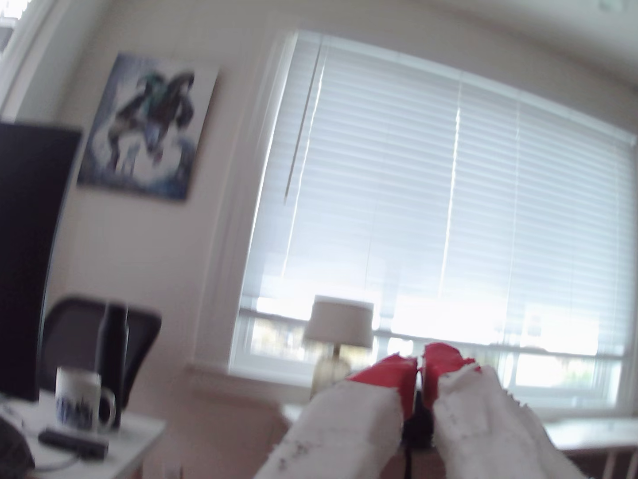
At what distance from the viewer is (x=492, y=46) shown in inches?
85.89

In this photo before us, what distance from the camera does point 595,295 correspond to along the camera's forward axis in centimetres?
205.1

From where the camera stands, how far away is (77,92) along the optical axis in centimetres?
183.2

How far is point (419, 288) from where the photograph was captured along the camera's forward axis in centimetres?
195.3

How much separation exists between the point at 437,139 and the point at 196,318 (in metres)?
1.135

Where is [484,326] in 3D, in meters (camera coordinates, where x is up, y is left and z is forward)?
(-0.328, -0.615, 1.964)

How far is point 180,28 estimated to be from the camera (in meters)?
1.955

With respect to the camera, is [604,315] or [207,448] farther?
[604,315]

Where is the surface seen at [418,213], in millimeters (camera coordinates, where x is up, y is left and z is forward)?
(96, -365, 2002)

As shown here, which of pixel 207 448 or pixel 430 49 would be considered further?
pixel 430 49

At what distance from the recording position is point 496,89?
85.63 inches

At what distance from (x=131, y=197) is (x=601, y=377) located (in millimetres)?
1986

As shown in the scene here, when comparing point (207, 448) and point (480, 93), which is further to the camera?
point (480, 93)

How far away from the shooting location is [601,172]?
7.156 feet

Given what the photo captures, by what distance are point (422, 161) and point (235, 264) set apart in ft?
2.631

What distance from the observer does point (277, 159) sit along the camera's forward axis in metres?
1.955

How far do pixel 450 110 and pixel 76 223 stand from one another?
1.513m

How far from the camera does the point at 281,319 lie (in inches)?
72.74

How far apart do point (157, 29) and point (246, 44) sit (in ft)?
1.263

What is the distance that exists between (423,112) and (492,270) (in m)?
0.678

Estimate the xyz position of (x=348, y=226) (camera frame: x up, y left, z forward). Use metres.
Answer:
(0.047, -0.106, 1.951)
